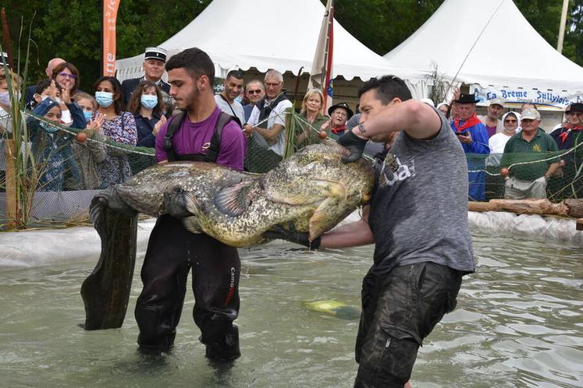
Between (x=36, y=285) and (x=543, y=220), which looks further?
(x=543, y=220)

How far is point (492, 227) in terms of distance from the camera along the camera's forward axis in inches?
400

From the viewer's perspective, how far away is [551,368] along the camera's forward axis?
473 centimetres

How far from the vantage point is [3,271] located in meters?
6.27

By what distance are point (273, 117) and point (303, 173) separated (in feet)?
18.5

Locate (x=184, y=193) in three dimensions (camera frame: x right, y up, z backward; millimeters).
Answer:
(-553, 2, -3670)

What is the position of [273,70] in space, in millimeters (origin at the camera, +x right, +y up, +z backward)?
(-249, 1713, -9820)

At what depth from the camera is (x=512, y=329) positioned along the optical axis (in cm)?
559

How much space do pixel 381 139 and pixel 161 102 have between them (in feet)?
16.8

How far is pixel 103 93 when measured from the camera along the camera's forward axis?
25.2 feet

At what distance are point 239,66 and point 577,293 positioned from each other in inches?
356

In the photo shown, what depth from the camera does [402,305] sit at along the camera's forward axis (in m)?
3.29

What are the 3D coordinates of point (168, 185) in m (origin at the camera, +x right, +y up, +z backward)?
(-0.65, 0.05, -3.78)

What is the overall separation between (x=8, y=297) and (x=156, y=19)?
658 inches

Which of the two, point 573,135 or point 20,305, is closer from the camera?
point 20,305

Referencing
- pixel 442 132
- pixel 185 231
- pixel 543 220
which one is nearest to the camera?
pixel 442 132

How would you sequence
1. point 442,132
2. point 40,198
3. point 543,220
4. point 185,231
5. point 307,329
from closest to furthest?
point 442,132 < point 185,231 < point 307,329 < point 40,198 < point 543,220

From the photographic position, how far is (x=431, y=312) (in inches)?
132

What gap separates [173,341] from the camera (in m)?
4.40

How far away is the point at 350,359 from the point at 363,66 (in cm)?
1163

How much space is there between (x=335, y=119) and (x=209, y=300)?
241 inches

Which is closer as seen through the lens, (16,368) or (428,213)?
(428,213)

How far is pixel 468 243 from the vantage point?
11.1 feet
